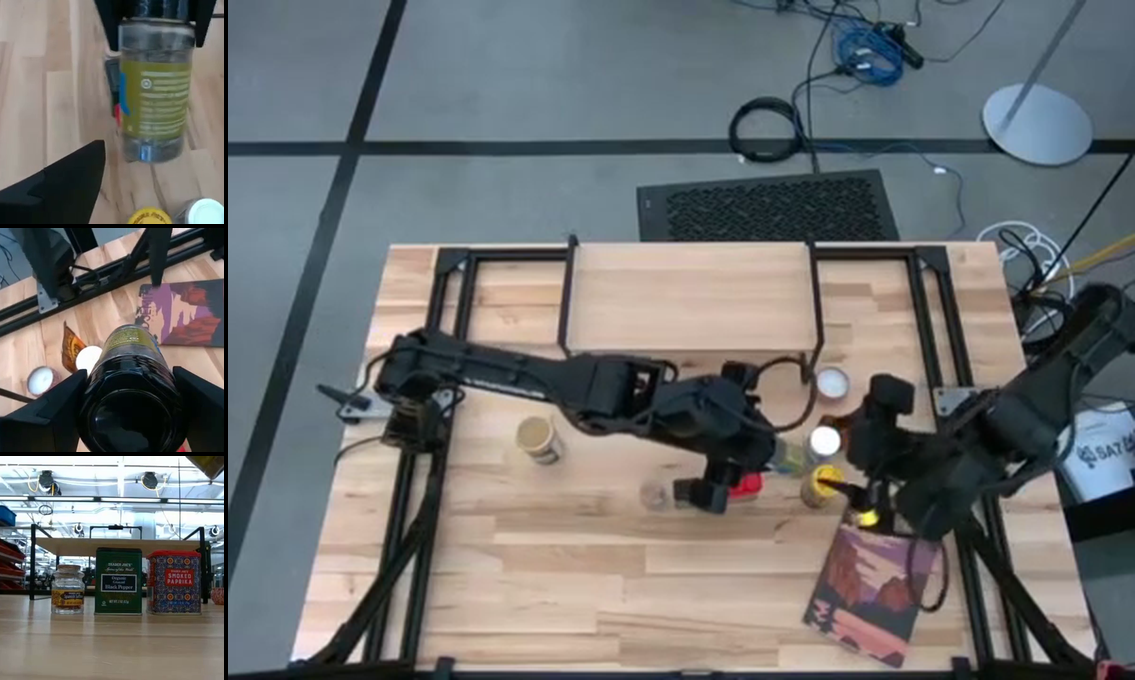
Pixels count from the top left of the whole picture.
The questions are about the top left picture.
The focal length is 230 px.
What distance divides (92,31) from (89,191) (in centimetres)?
43.5

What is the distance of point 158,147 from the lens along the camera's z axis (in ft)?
0.458

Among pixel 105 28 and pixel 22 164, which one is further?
pixel 22 164

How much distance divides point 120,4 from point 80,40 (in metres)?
0.345

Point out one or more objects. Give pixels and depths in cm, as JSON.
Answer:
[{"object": "green-labelled jar", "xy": [156, 95], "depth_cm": 12.7}]

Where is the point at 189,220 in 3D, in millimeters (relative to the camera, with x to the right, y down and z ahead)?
(78, 112, 228)

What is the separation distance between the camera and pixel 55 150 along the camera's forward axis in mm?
378

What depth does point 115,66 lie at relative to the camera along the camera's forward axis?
344 mm

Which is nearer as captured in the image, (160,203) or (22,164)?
(160,203)

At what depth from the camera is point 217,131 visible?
0.379m

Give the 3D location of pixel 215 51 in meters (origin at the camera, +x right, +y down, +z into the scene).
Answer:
(0.214, -0.126, 0.454)

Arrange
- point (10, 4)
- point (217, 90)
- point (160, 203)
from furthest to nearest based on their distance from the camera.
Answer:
1. point (10, 4)
2. point (217, 90)
3. point (160, 203)

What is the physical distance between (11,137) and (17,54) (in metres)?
0.159

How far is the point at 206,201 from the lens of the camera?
0.235m

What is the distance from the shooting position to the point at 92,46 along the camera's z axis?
46.4cm

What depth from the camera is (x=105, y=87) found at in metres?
0.424

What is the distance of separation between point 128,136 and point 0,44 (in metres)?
0.409

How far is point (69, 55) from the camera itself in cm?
45.6
